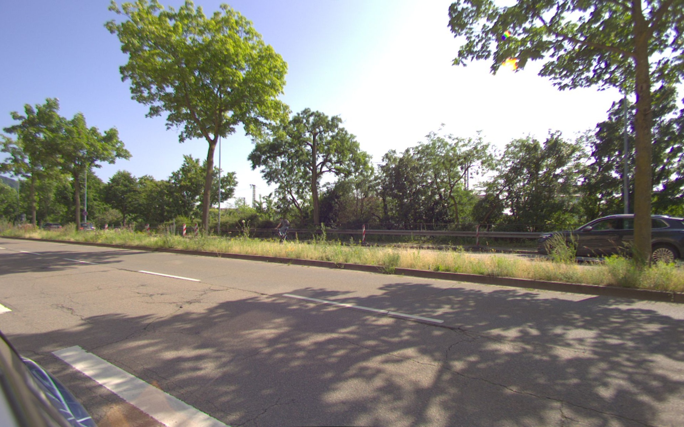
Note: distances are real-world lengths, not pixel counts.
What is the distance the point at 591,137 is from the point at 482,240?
9370mm

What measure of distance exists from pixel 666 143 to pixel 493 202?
8689 millimetres

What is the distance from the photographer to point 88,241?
2096 cm

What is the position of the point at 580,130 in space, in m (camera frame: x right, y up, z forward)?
(15.78, 5.18, 23.04)

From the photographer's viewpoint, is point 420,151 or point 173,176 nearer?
point 420,151

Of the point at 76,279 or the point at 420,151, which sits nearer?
the point at 76,279

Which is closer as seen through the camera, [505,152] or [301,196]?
[505,152]

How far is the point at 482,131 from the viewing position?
20.9 metres

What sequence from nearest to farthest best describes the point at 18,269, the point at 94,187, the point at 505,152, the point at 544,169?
1. the point at 18,269
2. the point at 544,169
3. the point at 505,152
4. the point at 94,187

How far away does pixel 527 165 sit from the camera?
21.2 metres

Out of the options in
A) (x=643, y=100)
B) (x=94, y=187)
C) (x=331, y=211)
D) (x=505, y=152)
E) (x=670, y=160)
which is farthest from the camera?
(x=94, y=187)

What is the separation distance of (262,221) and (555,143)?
80.6 feet

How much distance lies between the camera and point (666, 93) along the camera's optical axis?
20.9 ft

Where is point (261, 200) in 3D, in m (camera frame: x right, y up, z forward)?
(-7.98, 1.26, 37.58)

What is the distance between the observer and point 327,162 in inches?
1121

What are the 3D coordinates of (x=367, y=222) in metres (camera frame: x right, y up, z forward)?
(2.26, -0.76, 26.32)

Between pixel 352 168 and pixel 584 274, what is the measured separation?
2509cm

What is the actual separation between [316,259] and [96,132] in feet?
80.9

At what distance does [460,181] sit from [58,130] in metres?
28.3

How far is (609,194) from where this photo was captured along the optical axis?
19.1 m

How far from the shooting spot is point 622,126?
18.6 meters

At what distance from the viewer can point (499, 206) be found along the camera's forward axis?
2108 centimetres

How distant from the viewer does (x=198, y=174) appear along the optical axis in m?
36.8
